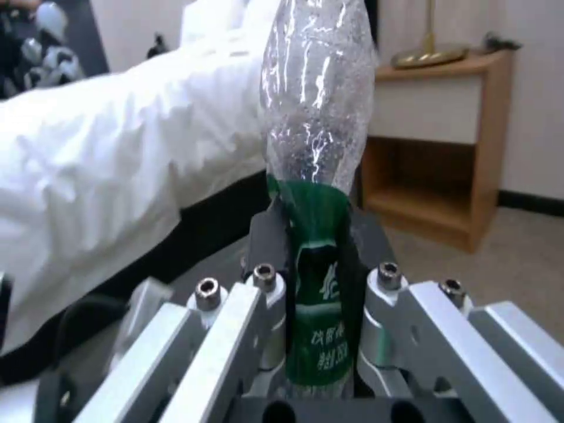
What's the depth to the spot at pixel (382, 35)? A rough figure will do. 1.24 metres
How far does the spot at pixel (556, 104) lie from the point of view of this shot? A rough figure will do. 0.91 metres
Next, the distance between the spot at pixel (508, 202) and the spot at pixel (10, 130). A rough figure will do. 1.42 metres
